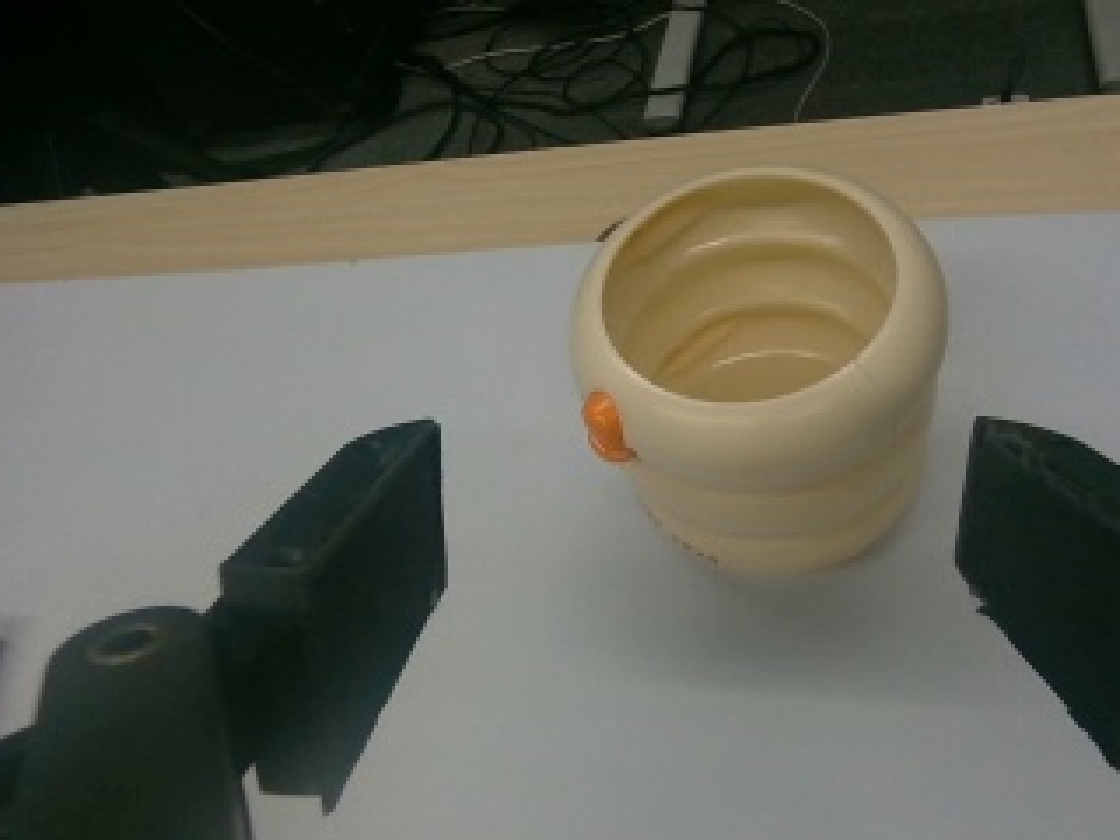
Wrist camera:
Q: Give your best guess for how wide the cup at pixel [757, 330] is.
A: 90 millimetres
